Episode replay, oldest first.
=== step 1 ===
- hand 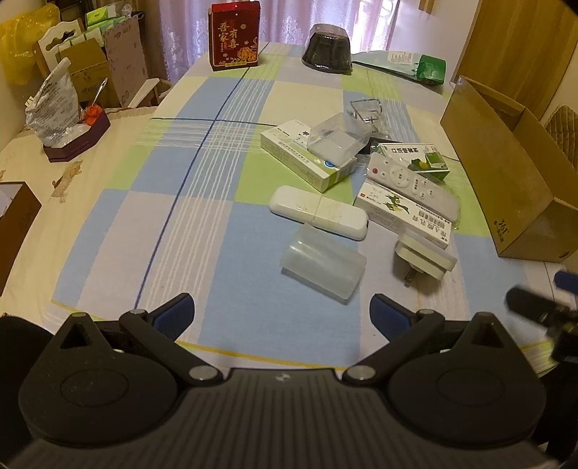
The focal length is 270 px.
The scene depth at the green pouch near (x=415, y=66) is 564 millimetres.
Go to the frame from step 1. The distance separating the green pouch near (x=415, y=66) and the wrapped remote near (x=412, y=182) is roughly 490 millimetres.
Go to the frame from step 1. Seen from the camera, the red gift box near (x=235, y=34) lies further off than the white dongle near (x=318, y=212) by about 164 millimetres.
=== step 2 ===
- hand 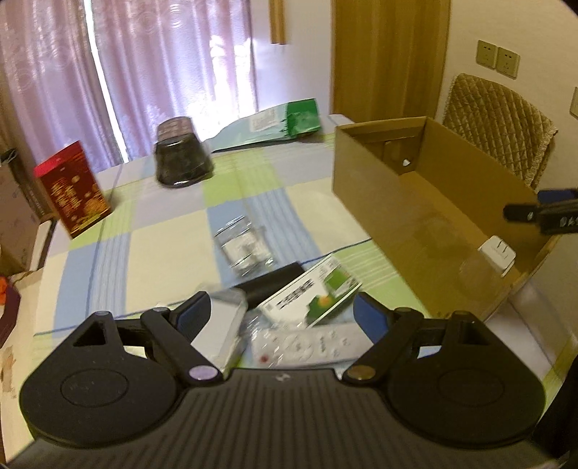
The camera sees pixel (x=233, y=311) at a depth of 289 millimetres.
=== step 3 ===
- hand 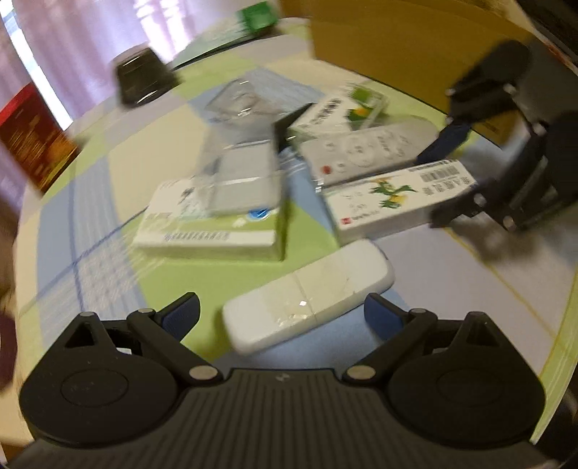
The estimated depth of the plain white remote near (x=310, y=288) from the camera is 162 millimetres.
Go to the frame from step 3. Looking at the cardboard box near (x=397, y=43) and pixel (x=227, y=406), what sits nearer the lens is pixel (x=227, y=406).
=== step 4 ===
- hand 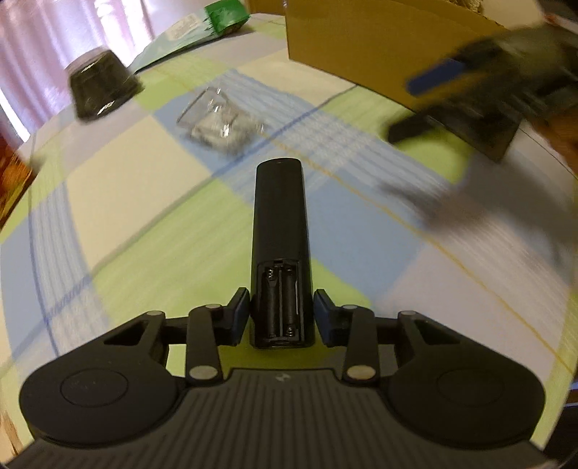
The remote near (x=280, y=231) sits 168 millimetres from the camera.
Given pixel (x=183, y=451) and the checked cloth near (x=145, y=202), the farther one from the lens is the checked cloth near (x=145, y=202).
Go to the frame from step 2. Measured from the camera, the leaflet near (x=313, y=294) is 294 millimetres away.
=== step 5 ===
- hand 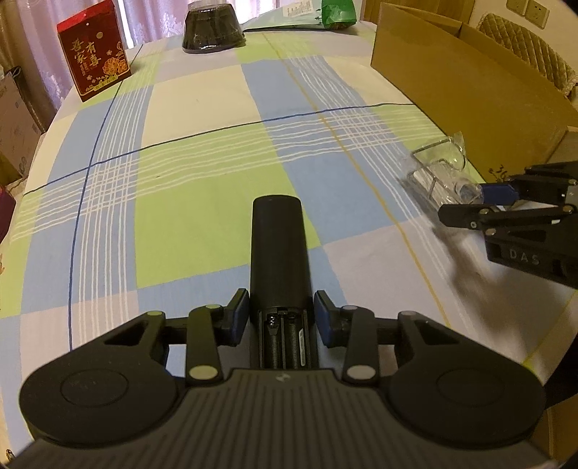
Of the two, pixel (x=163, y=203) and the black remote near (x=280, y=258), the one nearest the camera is the black remote near (x=280, y=258).
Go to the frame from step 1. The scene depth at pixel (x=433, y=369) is 55 millimetres.
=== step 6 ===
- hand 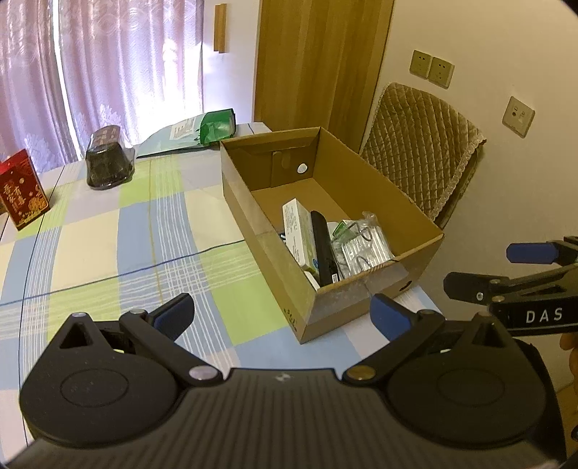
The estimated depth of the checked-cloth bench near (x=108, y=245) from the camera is 414 millimetres.
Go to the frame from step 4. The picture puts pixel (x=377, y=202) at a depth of 208 millimetres.
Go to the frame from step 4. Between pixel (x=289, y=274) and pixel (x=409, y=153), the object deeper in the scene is pixel (x=409, y=153).
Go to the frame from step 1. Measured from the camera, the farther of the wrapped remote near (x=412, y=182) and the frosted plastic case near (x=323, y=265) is the wrapped remote.
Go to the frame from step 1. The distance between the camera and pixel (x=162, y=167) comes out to 341 millimetres.
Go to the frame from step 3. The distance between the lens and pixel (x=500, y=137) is 215 millimetres.
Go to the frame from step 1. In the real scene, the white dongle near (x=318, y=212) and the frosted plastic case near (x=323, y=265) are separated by 71 millimetres, point to point.
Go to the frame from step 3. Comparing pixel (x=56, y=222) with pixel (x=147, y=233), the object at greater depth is pixel (x=56, y=222).
